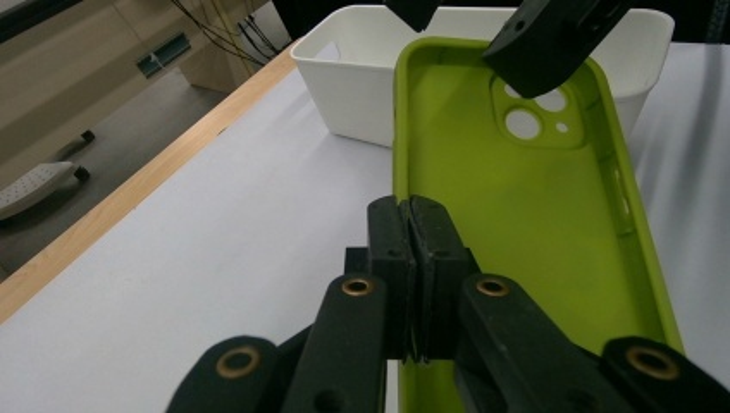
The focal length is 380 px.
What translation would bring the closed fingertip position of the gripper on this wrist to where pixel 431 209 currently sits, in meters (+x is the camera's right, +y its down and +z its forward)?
(0.006, -0.007, -0.024)

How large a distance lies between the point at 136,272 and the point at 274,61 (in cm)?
38.8

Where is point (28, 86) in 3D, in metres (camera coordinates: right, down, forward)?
(-1.000, -0.354, 1.101)

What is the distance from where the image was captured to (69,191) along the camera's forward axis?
1.63 metres

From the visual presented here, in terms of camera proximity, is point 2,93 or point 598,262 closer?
point 598,262

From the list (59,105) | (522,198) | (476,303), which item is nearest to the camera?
(476,303)

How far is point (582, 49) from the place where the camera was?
99mm

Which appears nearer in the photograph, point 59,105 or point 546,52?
point 546,52

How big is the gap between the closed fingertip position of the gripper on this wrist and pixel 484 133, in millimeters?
43

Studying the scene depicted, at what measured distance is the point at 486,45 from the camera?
12.6cm

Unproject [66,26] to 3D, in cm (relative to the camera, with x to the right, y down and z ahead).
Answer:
(-89.6, -53.8, 111.1)

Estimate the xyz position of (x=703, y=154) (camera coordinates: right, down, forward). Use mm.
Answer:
(249, -39, 273)

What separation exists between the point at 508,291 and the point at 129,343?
32.4cm

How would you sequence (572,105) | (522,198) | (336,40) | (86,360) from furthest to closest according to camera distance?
1. (336,40)
2. (86,360)
3. (572,105)
4. (522,198)

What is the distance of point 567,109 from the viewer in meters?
0.13

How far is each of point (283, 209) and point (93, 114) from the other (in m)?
1.28

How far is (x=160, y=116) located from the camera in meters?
1.87

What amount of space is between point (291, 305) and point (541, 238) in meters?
0.21

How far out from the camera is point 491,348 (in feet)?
0.18

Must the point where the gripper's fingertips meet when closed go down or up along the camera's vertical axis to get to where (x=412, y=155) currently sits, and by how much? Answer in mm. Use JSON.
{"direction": "up", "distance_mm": 23}

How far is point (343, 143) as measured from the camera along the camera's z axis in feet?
1.26

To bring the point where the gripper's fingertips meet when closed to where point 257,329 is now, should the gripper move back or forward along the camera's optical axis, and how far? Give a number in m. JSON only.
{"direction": "forward", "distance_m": 0.159}

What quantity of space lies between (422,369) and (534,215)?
53mm

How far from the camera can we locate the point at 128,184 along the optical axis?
471mm

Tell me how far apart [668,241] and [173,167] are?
0.50m

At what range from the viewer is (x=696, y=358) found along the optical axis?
0.20 metres

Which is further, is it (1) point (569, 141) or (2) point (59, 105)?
(2) point (59, 105)
